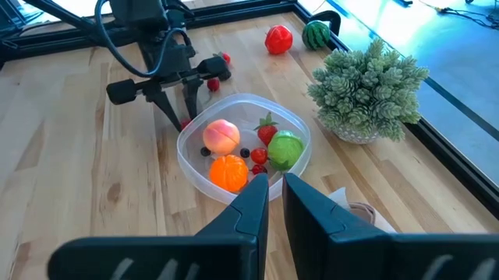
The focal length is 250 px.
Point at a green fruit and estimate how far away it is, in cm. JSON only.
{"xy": [286, 146], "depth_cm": 37.5}
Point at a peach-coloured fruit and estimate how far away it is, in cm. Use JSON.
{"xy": [221, 133], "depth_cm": 39.4}
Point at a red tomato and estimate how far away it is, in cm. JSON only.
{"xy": [279, 36], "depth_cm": 60.4}
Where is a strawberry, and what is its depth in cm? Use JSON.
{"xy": [266, 128], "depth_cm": 41.9}
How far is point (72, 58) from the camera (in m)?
0.622
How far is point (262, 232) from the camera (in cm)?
6.7
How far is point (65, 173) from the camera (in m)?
0.399
